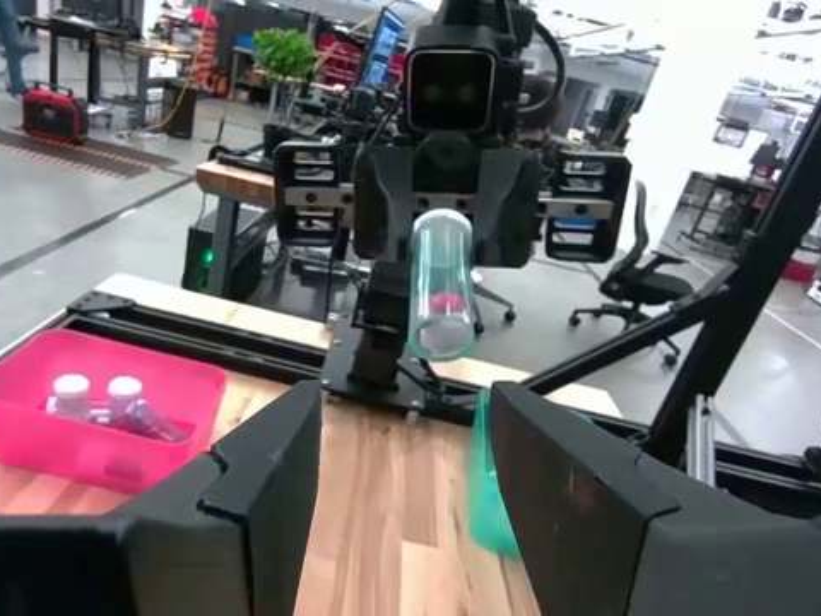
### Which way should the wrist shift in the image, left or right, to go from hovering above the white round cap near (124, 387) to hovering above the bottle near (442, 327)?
right

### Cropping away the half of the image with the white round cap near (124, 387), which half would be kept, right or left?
right

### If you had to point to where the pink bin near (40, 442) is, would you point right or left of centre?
left

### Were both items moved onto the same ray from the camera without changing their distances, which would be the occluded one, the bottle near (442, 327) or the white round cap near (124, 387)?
the white round cap

